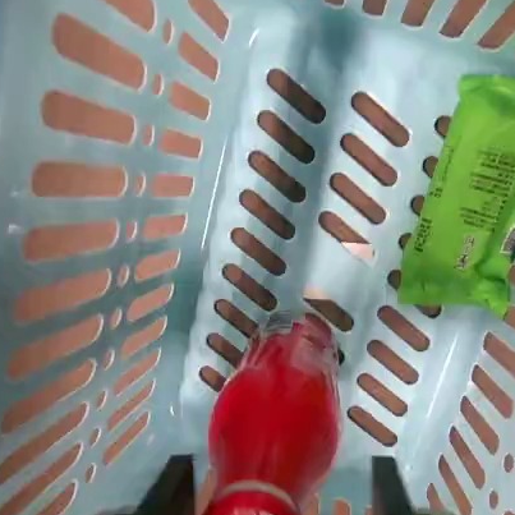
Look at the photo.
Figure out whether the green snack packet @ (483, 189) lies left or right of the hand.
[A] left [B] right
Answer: B
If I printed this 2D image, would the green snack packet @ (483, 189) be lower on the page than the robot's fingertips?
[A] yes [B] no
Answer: B
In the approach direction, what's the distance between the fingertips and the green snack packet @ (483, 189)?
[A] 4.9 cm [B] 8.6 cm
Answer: B
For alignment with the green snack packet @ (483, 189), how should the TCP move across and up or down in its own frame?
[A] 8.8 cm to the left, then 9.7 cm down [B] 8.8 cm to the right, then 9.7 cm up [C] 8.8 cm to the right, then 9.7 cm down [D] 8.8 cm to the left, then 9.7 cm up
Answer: B
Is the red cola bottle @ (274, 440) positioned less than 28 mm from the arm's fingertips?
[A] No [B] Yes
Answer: B
